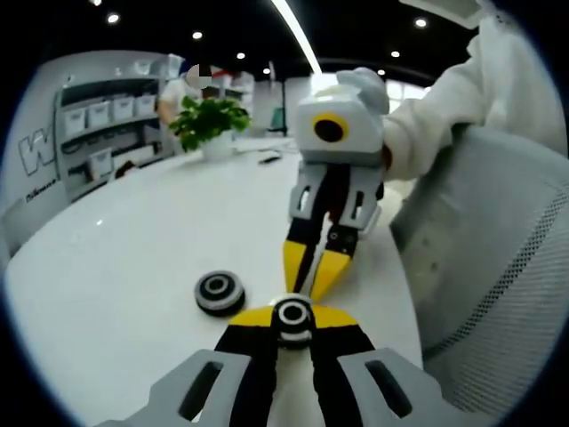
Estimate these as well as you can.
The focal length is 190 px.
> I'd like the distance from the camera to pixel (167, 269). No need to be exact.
0.18 meters
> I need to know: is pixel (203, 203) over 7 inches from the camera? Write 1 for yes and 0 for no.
1
